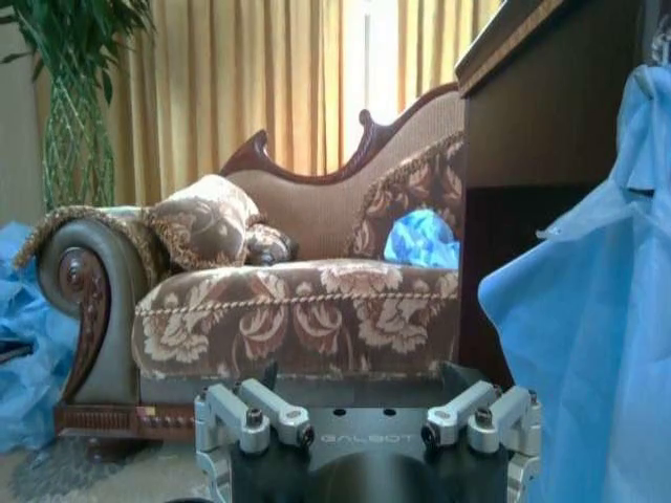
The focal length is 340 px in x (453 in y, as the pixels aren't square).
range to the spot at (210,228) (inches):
45.0
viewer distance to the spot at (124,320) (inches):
40.2
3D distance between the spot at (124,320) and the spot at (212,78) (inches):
68.0
